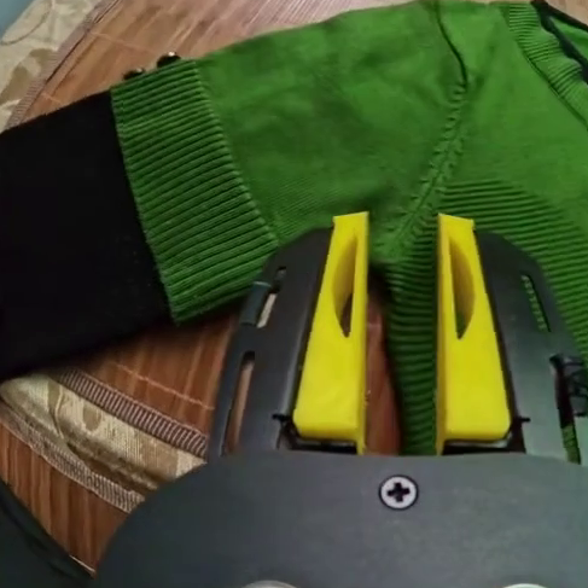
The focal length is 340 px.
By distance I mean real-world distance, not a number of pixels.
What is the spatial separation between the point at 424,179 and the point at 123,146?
7.07 inches

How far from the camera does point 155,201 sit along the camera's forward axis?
0.18 metres

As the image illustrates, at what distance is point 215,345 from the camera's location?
17.4 centimetres

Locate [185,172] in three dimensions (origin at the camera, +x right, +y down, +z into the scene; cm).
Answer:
(-6.3, -6.4, 18.1)

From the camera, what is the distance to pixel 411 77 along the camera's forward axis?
0.18 metres

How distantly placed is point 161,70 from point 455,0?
0.24m

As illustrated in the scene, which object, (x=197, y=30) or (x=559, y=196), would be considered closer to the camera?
(x=559, y=196)

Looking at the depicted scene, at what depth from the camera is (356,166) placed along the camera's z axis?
0.18 metres

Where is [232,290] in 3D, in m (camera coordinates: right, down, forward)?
(-0.029, -0.001, 0.164)

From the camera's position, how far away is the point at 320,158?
17.9cm

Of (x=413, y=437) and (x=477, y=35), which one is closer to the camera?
(x=413, y=437)

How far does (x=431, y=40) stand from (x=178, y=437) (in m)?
0.30

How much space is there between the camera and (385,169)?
6.90 inches

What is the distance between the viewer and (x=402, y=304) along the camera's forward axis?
16.2cm

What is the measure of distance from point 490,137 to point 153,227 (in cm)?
21.0

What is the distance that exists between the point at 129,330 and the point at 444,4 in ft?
1.03

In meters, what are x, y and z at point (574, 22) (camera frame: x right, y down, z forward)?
(0.262, -0.267, 0.181)

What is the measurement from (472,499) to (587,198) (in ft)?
0.74

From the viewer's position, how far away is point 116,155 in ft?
0.61

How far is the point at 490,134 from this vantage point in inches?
6.90
